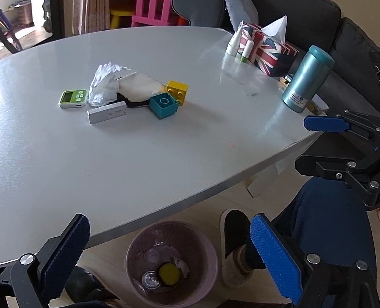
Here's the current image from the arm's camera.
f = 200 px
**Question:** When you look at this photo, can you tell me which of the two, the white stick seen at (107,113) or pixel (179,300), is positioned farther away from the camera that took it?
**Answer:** It's pixel (179,300).

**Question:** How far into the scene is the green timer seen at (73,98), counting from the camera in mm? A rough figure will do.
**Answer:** Looks like 268 millimeters.

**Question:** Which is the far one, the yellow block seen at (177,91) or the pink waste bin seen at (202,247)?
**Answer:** The pink waste bin is the more distant one.

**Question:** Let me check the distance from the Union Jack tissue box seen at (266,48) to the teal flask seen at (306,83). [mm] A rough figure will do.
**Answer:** Approximately 172 millimeters.

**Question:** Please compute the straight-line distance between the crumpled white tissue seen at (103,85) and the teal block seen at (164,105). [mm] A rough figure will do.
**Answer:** It's about 94 millimeters.

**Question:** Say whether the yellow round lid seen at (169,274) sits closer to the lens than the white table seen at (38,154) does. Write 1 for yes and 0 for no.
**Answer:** 0

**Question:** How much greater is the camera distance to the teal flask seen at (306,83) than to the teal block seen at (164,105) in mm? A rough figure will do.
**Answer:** The gap is 74 millimeters.

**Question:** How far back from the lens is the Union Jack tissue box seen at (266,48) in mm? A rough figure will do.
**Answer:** 461 millimeters or so.

